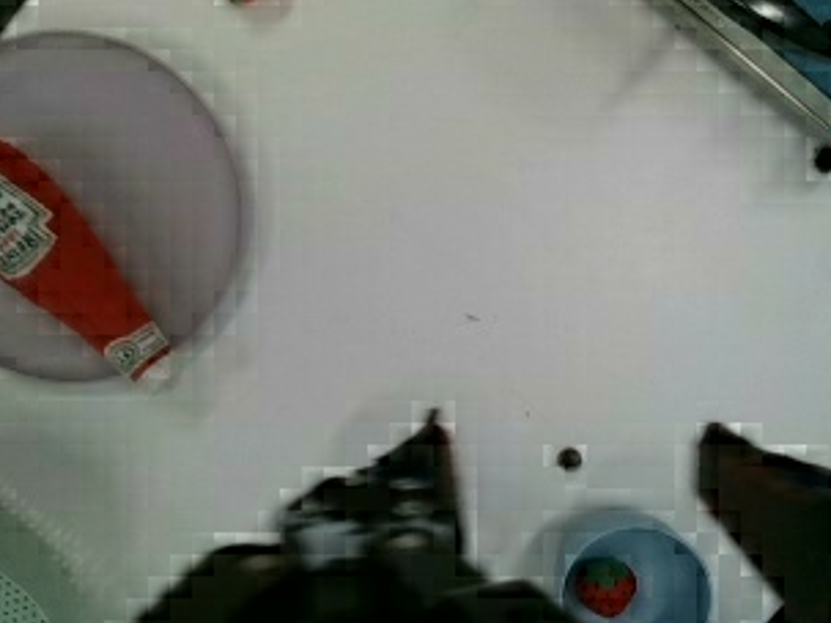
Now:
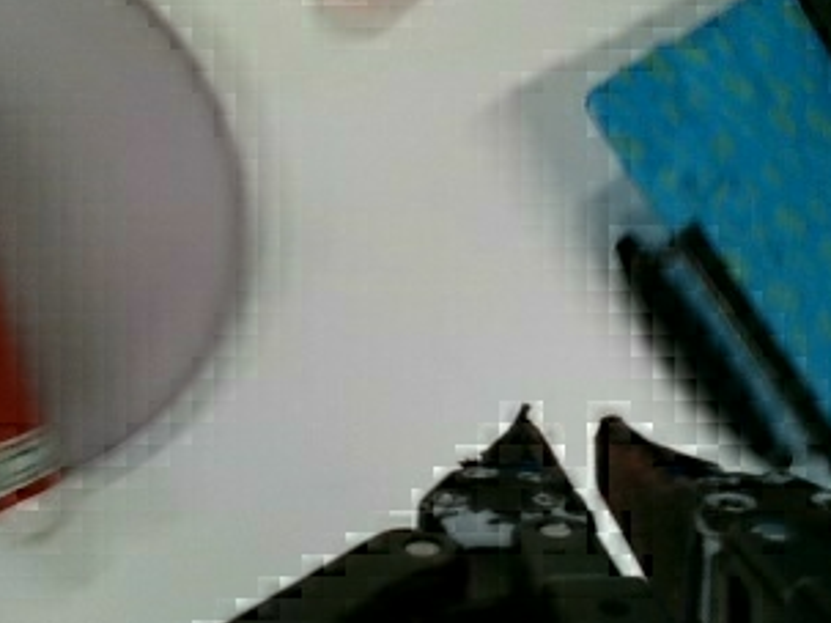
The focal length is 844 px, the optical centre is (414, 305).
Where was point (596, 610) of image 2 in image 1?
on the gripper
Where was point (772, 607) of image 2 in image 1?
on the gripper
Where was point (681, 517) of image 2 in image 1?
on the gripper
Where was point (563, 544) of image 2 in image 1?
on the gripper
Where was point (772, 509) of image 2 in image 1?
on the gripper
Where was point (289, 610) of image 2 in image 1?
on the gripper
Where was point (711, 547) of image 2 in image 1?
on the gripper
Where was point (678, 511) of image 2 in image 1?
on the gripper
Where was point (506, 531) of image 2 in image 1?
on the gripper
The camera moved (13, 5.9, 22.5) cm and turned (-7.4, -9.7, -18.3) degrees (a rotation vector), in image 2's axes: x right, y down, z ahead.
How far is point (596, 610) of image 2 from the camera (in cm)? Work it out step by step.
Match in image 1: it moves with the camera, so can't triangulate
Depth by eye ≈ 8.4 cm
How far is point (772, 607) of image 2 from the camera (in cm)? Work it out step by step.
Match in image 1: it moves with the camera, so can't triangulate
Depth by eye ≈ 10.9 cm
